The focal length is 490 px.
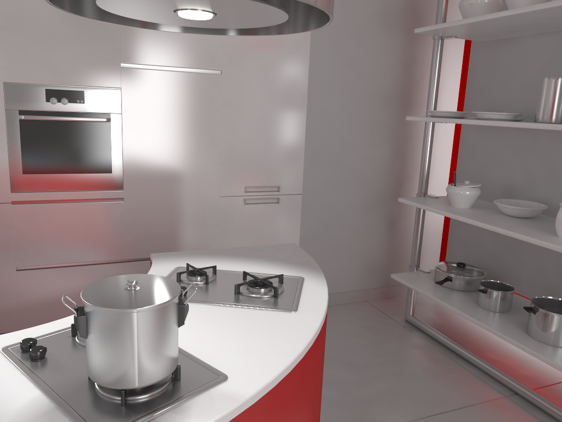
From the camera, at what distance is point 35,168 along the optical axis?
273cm

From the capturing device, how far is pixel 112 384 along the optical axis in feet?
2.98

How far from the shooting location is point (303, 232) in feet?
11.5

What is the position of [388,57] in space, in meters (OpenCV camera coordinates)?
(0.76, -1.09, 3.47)

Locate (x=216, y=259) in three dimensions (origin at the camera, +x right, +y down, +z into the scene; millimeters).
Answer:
(-242, 183, 1829)

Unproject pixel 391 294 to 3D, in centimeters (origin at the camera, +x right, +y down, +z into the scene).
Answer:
(88, 67, 390)

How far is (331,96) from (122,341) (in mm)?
2745

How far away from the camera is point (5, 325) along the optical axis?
2.84 metres

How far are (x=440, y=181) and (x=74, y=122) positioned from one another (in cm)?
270

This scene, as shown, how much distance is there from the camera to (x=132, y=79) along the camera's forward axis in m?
2.83

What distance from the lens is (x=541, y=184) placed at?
280 centimetres

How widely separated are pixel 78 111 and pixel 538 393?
2914 millimetres

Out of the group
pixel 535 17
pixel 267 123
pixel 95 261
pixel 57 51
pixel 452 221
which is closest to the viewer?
pixel 535 17

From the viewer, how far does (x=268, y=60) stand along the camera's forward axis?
313 centimetres

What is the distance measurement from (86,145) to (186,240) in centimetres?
84

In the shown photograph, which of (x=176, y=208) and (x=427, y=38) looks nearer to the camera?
(x=176, y=208)

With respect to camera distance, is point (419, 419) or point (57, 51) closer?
point (419, 419)

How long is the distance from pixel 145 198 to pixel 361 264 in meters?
1.71

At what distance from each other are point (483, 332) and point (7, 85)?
130 inches

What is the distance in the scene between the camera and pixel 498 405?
2.51 m

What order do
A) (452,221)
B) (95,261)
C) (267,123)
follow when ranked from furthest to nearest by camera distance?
1. (452,221)
2. (267,123)
3. (95,261)

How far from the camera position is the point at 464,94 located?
146 inches

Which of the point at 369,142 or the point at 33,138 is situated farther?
the point at 369,142
